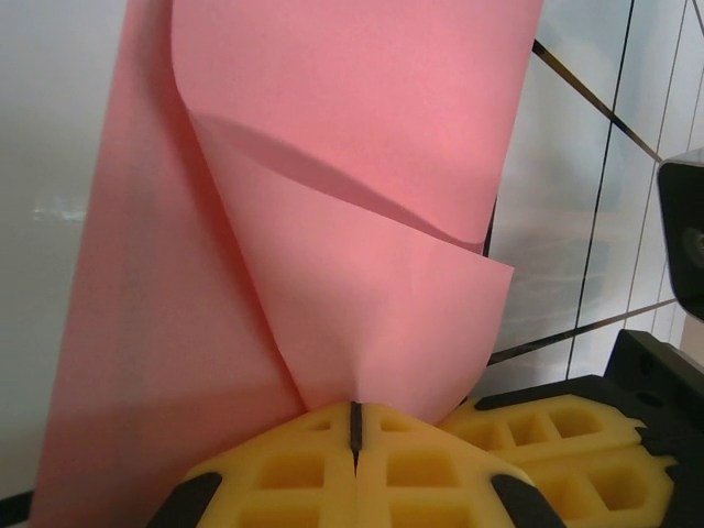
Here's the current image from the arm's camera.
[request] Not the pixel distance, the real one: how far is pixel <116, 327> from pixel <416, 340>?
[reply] 2.8 inches
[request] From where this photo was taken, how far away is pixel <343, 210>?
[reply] 3.4 inches
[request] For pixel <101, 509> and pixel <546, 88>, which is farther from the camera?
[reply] pixel <546, 88>
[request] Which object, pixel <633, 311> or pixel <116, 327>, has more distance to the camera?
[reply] pixel <633, 311>
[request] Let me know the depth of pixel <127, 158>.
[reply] 2.3 inches
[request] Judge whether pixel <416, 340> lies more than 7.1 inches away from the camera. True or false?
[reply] false
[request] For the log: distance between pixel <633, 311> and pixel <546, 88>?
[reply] 8.2 inches
